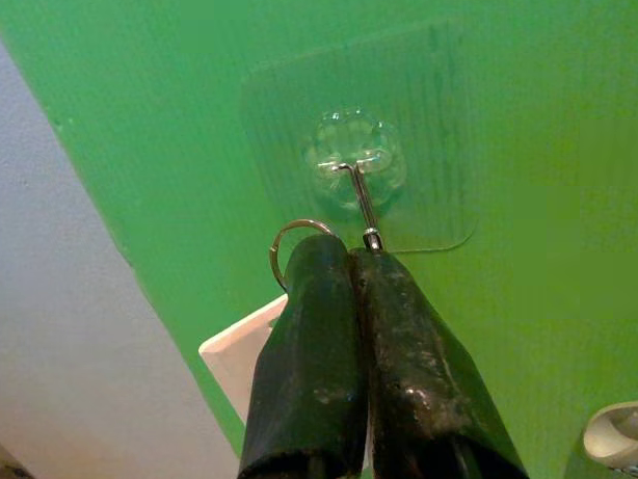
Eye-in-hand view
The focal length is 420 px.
how far between point (605,207) and point (244,42)
[cm] Round it.
10 cm
What's the depth of point (475,259) in this frame (cm)? Round it.
12 cm
need distance point (138,430) to point (507,78)
[cm] Round it.
31 cm
Determine whether point (244,42) or point (109,127) is closer to the camera.
Point (244,42)
How much is the distance from point (475,259) to point (157,345) (cm)? Round it.
17 cm
How far back from the lens is point (605,207) (cm)? Round it.
10 cm
Tell me how far into the scene point (507,78) sits, measured from the camera. [cm] Round it.
9 cm
how far away is point (157,345) from the camera in this shot
[cm] Round it.
22 cm
